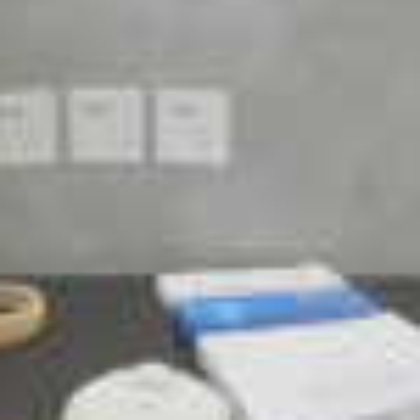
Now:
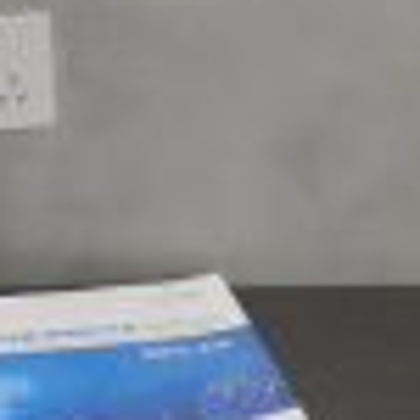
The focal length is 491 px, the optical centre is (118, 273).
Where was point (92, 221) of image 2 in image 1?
[241, 228]
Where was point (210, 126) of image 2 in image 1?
[314, 169]
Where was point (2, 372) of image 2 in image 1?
[222, 304]
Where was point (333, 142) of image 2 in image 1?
[382, 181]
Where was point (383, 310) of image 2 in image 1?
[417, 286]
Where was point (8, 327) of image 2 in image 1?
[206, 286]
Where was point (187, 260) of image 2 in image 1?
[297, 256]
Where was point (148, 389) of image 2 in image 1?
[310, 307]
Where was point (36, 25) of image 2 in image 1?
[218, 99]
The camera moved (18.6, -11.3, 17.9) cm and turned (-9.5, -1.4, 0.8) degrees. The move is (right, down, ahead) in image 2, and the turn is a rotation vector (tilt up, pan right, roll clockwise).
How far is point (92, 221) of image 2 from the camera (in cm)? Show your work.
Same point in image 1: (241, 228)
Lens distortion: small
Without the rotation = (241, 228) rotated by (9.5, 1.4, -0.8) degrees = (257, 141)
Disparity in x = 257 - 92 = 165 px
Pixels from centre = 257 - 118 = 139 px
Depth = (focal length × move right - pixels from centre × move ahead) / disparity = (491 × 18.6 - 139 × 17.9) / 165 = (9132.6 - 2488.1) / 165 = 6644.5 / 165 = 40.3 cm
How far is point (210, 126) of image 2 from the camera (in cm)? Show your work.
Same point in image 1: (314, 169)
Lens distortion: too large to triangulate
Estimated depth ≈ 35.5 cm
